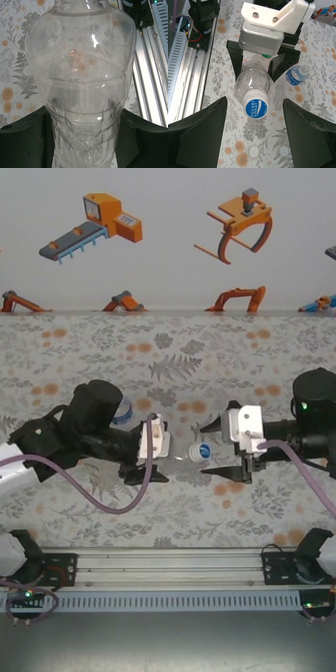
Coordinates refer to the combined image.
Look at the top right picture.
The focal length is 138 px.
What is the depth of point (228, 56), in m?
0.54
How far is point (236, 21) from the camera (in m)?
0.61
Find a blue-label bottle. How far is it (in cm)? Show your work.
Location: (295, 76)
Edges: (287, 80), (308, 66)
Span in the image = sqrt((308 - 287)^2 + (80 - 66)^2) = 25 px
Actual span: about 8.8 cm
Depth = focal length * actual span / span in the image = 138 * 8.8 / 25 = 48.6 cm
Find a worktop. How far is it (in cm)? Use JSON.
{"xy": [326, 52], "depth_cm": 73.8}
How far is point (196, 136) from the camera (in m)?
0.07
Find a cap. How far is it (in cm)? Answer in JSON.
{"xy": [256, 106], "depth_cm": 15.5}
